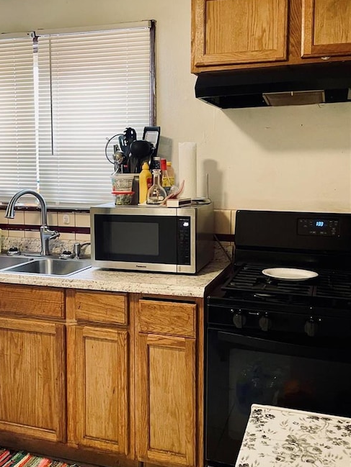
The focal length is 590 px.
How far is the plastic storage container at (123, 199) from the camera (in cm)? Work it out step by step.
Edge pixels: (112, 193), (134, 193)
Physical size: about 10.1 cm
Apparent size = 134 - 112 = 22 px
Distance = focal length * physical size / apparent size = 590 * 10.1 / 22 = 270.9 cm
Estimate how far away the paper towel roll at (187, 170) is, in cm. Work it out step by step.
Edge pixels: (187, 142), (187, 198)
Physical size: about 25.8 cm
Apparent size = 198 - 142 = 56 px
Distance = focal length * physical size / apparent size = 590 * 25.8 / 56 = 271.8 cm
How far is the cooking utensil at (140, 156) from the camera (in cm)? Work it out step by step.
Edge pixels: (139, 140), (139, 173)
Physical size: about 15.8 cm
Apparent size = 173 - 140 = 33 px
Distance = focal length * physical size / apparent size = 590 * 15.8 / 33 = 282.5 cm
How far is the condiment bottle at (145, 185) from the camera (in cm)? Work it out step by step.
Edge pixels: (145, 162), (145, 204)
Physical size: about 19.3 cm
Apparent size = 204 - 162 = 42 px
Distance = focal length * physical size / apparent size = 590 * 19.3 / 42 = 271.1 cm
